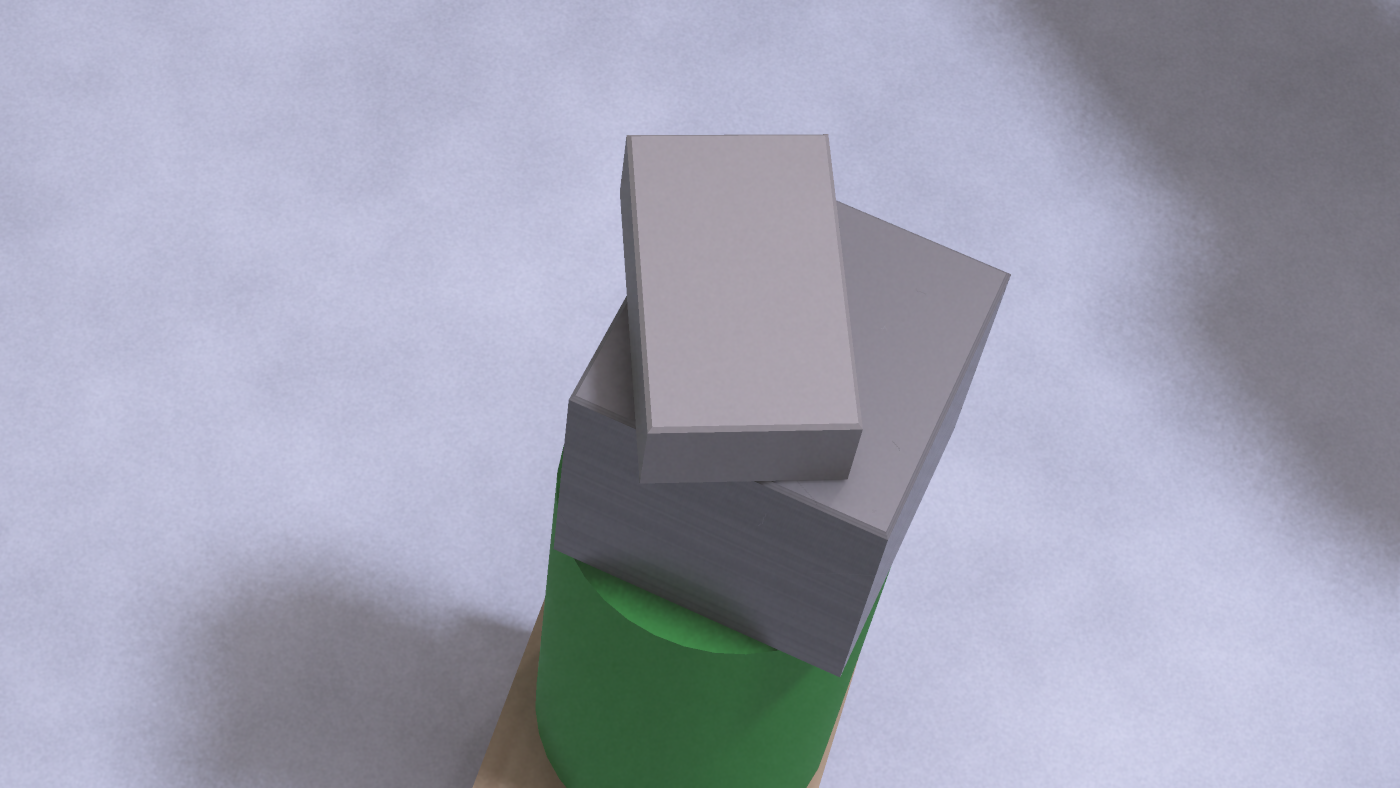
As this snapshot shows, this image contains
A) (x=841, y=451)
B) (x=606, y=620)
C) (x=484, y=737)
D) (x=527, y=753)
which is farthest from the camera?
(x=484, y=737)

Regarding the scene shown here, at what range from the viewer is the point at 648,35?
53.5cm

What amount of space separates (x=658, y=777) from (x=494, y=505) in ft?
0.375

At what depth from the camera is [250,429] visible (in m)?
0.481

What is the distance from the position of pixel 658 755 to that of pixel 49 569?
14.8cm

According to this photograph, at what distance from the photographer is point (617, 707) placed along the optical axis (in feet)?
1.179

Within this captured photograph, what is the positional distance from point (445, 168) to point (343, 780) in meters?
0.129

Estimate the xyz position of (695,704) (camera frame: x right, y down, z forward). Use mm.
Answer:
(-1, 42, 349)

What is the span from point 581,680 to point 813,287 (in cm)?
8.8

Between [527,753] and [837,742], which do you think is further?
[837,742]

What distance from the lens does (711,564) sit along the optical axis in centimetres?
32.3

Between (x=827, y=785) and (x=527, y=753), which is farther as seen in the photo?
(x=827, y=785)

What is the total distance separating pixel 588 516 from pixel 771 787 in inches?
2.96

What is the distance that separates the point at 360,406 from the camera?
1.593 ft

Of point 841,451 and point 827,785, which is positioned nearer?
point 841,451

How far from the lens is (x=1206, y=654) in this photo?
18.76 inches

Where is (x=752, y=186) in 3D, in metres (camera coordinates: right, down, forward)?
(0.006, -0.024, 0.305)

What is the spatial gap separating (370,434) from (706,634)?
0.162 m

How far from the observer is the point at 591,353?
0.496 metres

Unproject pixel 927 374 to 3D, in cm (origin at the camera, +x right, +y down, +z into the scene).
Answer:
(2.7, -0.2, 31.0)

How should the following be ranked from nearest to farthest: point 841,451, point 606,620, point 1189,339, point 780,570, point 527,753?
1. point 841,451
2. point 780,570
3. point 606,620
4. point 527,753
5. point 1189,339

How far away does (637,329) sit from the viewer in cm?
29.8

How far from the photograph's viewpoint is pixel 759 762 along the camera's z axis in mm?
371
